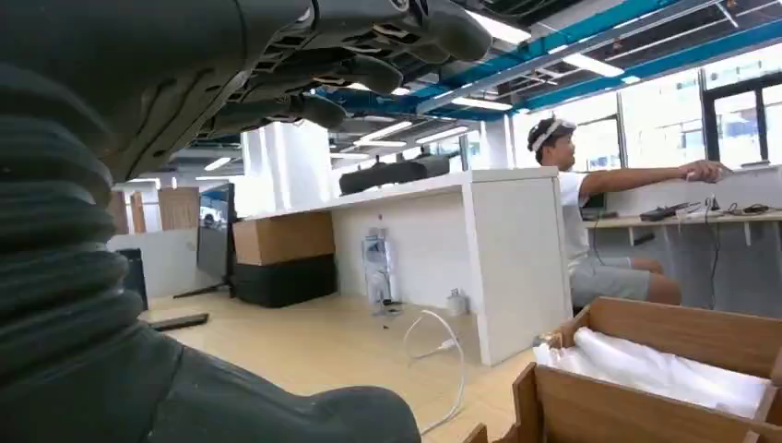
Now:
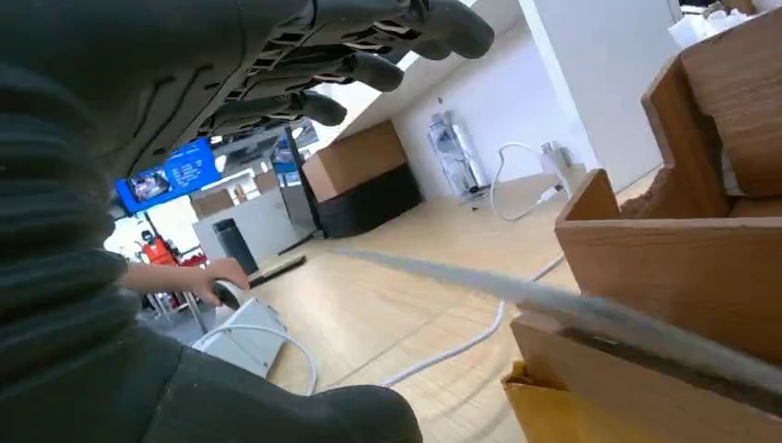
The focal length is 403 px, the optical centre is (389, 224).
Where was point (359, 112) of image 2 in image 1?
[308, 205]
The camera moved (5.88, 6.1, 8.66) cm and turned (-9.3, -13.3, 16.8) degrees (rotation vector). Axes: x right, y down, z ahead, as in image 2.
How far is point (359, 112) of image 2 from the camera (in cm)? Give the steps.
Match in image 1: (308, 205)
Lens distortion: small
Without the rotation = (308, 205) rotated by (9.3, 13.3, -16.8) degrees = (389, 151)
Shift in y = 151 - 112 = 39 px
Pixels from centre = 151 - 224 = -73 px
Depth = (focal length · move down - pixels from centre · move ahead) / shift = (403 · 6.1 - (-73) · 8.66) / 39 = (2458.3 - (-632.18)) / 39 = 3090.48 / 39 = 79.2 cm
